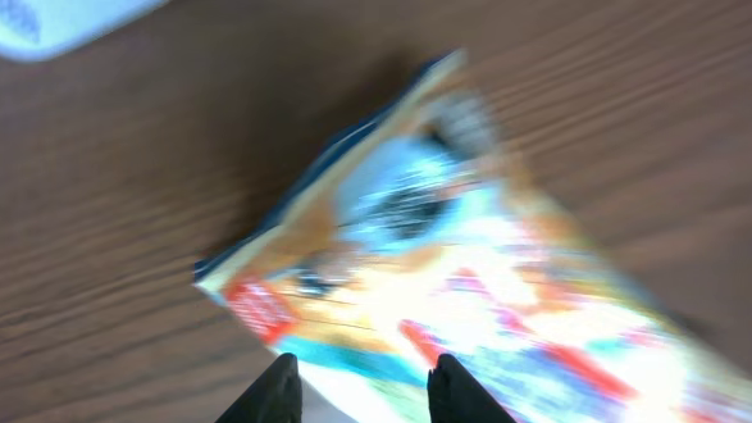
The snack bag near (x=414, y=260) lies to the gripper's right.
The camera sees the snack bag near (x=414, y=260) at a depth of 16 centimetres.
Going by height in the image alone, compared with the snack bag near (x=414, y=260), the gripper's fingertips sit lower.
